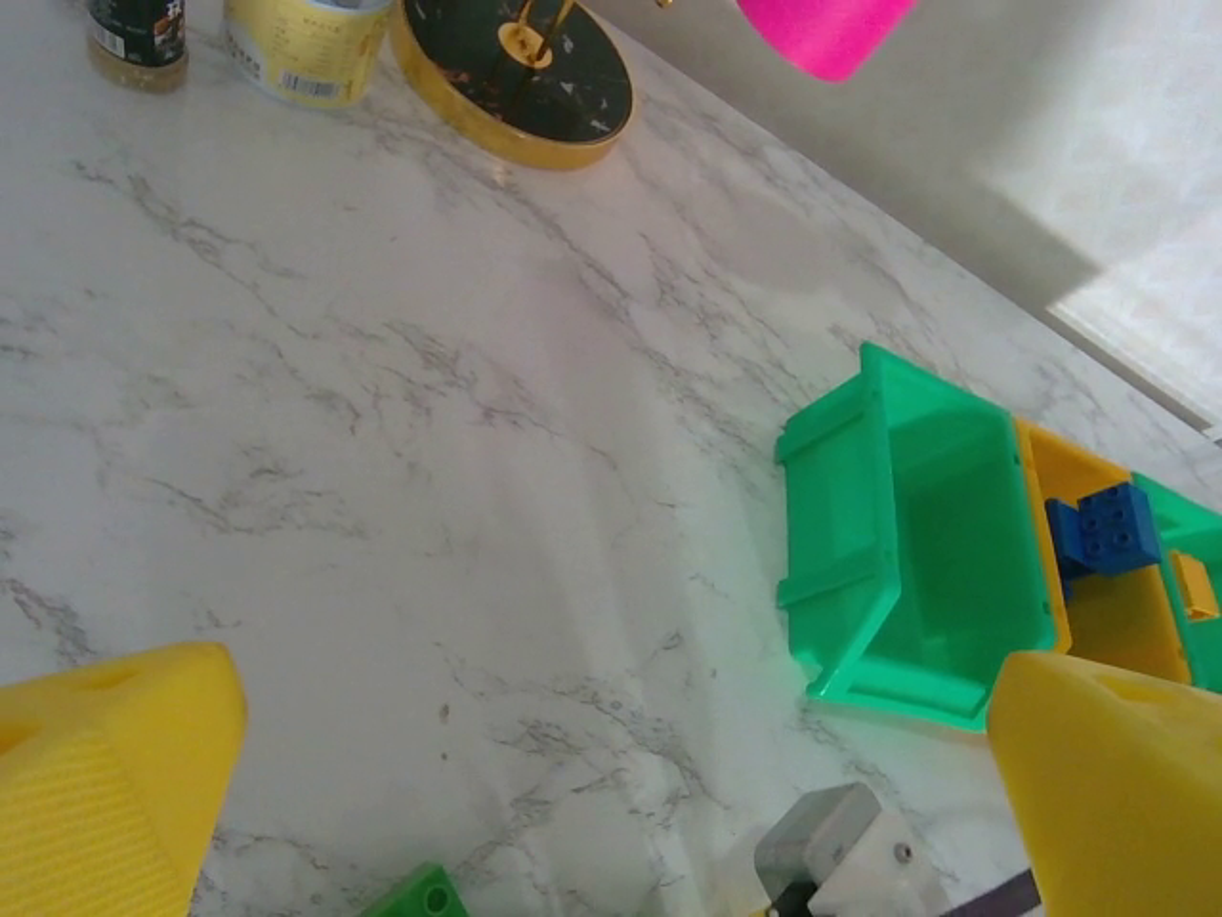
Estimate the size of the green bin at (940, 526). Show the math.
True span ≈ 18.4 cm
Edges: (912, 365), (916, 714)
Span in the image = sqrt((916 - 912)^2 + (714 - 365)^2) = 349 px
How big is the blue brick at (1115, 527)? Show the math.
True span ≈ 4.9 cm
Edges: (1106, 489), (1126, 571)
Span in the image = sqrt((1126 - 1106)^2 + (571 - 489)^2) = 84 px
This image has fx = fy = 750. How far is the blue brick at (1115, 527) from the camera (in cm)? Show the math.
Distance from the camera = focal length * true span / span in the image = 750 * 4.9 / 84 = 43.8 cm
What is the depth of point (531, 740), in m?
0.308
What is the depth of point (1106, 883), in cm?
7.5
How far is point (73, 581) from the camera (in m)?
0.253
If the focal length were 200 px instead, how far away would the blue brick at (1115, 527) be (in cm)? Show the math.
Distance from the camera = focal length * true span / span in the image = 200 * 4.9 / 84 = 11.7 cm
